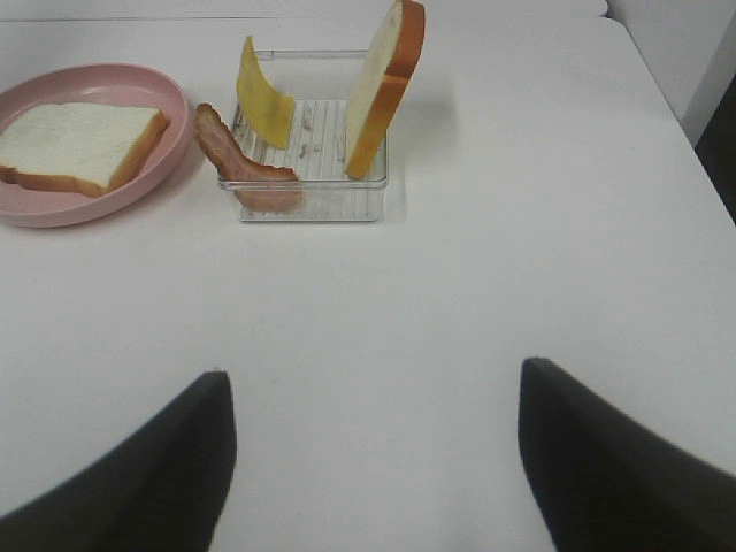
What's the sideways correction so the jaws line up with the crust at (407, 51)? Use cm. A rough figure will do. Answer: Right: 3 cm
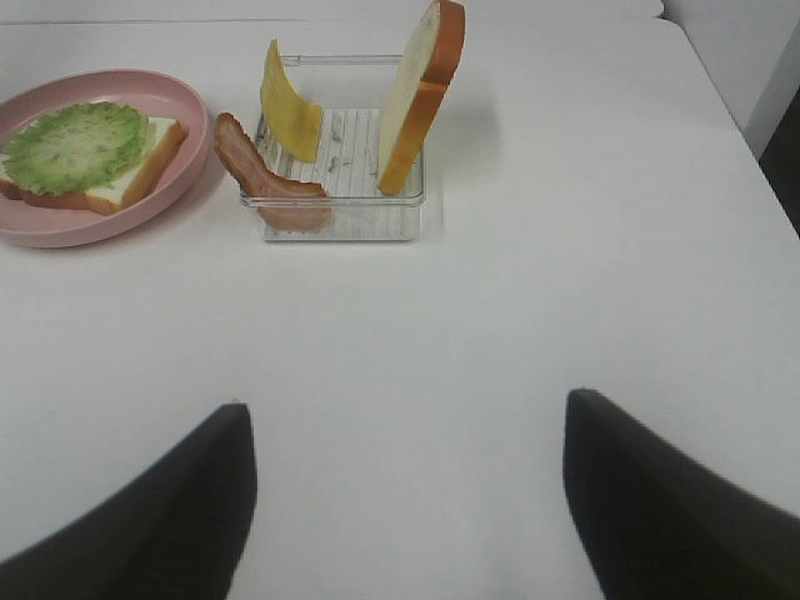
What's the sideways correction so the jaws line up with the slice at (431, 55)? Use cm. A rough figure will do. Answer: Right: 3 cm
